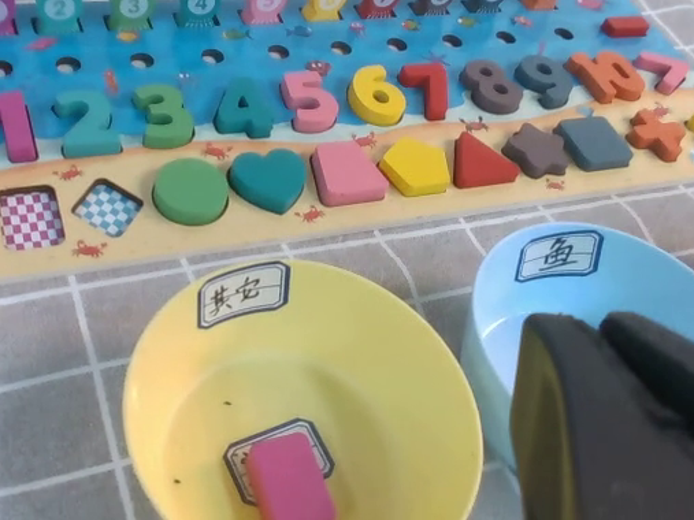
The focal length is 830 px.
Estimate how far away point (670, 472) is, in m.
0.07
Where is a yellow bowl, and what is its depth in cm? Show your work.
Position in the image: (160, 372)
Endpoints: (123, 390), (470, 390)
Size in pixels = 470 − 123 = 347 px
Real size ≈ 11.9 cm
Distance = focal length × real size ÷ size in pixels = 830 × 11.9 ÷ 347 = 28.5 cm
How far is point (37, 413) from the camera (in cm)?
30.1
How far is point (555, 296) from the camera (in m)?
0.37
